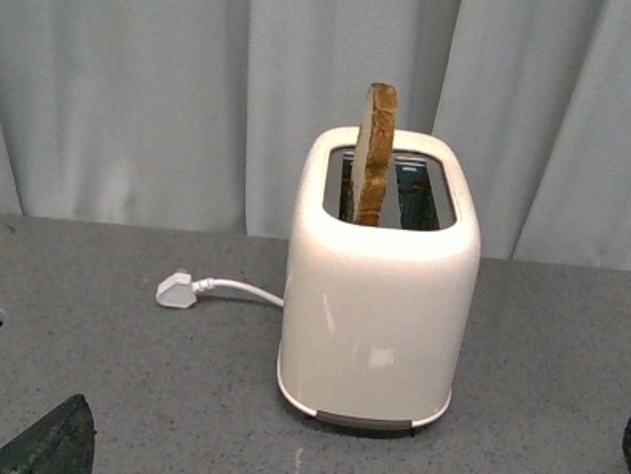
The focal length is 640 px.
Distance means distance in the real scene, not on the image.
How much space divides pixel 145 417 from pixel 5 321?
7.66 inches

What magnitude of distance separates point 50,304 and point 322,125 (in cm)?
32.8

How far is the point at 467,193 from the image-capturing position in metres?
0.476

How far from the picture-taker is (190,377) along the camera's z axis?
1.694 feet

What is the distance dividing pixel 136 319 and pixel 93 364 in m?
0.069

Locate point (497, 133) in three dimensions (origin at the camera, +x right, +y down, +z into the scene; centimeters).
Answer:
(18.6, -10.4, 66.8)

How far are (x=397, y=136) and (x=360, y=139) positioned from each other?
0.091m

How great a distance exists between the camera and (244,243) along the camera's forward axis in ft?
2.381

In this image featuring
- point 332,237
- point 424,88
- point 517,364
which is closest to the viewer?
point 332,237

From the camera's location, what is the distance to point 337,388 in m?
0.449

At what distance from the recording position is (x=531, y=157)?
0.685 metres

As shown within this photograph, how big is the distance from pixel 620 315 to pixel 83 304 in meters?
0.536

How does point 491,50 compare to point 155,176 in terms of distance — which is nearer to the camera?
point 491,50

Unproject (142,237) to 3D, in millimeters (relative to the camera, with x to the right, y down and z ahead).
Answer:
(-197, 1, 723)

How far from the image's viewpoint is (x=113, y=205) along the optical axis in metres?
0.755

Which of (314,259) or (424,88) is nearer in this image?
(314,259)

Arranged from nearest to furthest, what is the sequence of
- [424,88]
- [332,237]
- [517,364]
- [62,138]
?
[332,237], [517,364], [424,88], [62,138]

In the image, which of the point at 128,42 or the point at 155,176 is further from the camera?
the point at 155,176

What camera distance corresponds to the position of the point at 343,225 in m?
0.409

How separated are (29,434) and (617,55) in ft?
2.117

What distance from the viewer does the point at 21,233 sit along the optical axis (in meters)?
0.716

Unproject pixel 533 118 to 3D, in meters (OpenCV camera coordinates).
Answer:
(0.220, -0.118, 0.666)

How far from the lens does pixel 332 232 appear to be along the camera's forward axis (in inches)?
16.06
